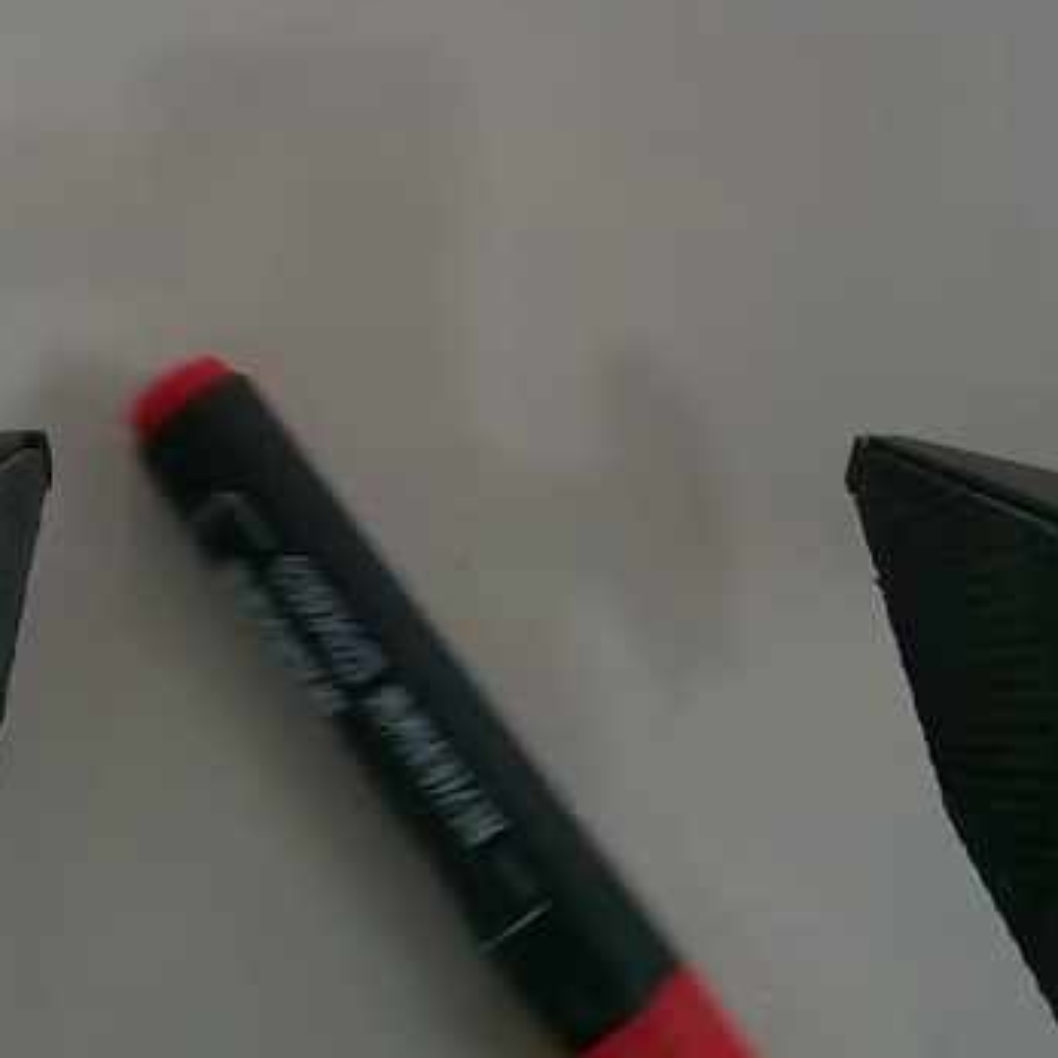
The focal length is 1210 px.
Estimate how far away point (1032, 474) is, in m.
0.08
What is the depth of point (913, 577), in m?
0.09
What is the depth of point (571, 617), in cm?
15.0
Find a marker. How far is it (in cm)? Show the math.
Location: (641, 1029)
Endpoints: (390, 800), (498, 720)
Size in pixels = sqrt((498 - 390)^2 + (800 - 720)^2) = 134 px
Physical size: about 1.5 cm
Distance from the camera = focal length * physical size / size in pixels = 1210 * 1.5 / 134 = 13.5 cm
